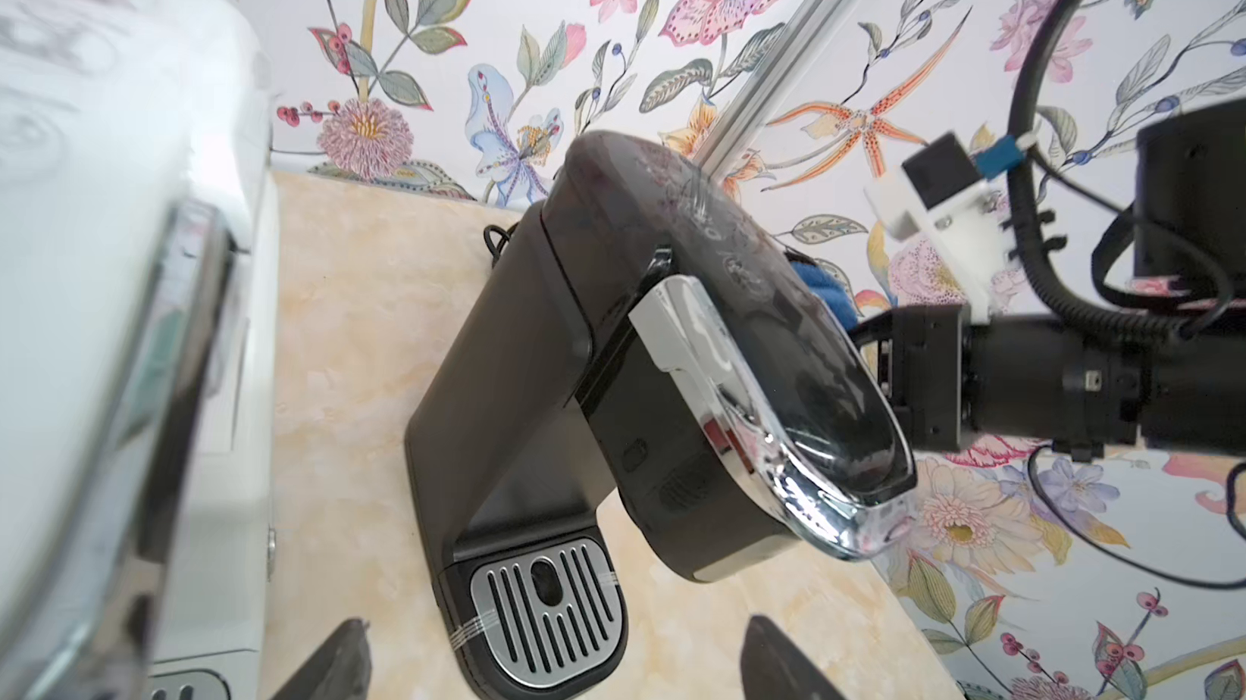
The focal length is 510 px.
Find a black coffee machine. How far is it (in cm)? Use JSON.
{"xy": [649, 366], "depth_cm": 19.2}
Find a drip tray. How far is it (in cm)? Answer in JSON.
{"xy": [553, 600], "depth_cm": 31.4}
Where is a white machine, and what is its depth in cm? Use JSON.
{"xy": [58, 205], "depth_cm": 8.1}
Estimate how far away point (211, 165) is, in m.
0.100
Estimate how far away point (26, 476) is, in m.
0.063
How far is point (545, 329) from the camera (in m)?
0.228
